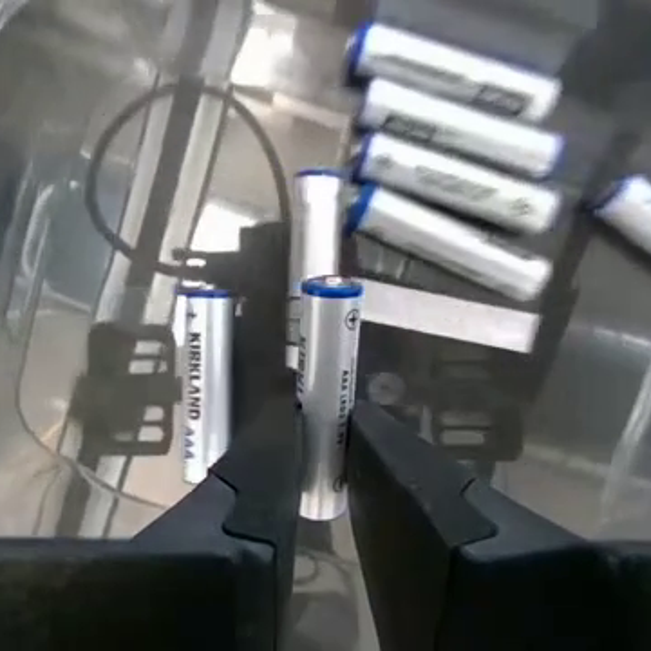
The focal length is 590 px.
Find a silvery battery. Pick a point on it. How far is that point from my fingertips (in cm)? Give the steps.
Where the fingertips would meet: at (323, 434), depth ≈ 11.0 cm
Silvery battery: at (330, 324), depth ≈ 9.6 cm
Forward = object depth − fingertip depth = 9.6 − 11.0 = -1.4 cm
Right of the fingertips ≈ 0.0 cm
Down from the fingertips ≈ -2.0 cm
Straight-line distance = √(forward² + right² + down²) = √((-1.4)² + 0.0² + (-2.0)²) = 2.4 cm
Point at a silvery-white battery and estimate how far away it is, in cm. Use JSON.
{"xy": [644, 214], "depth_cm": 12.2}
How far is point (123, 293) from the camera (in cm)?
13.3
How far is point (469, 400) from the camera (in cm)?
13.3
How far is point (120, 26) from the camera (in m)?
0.127
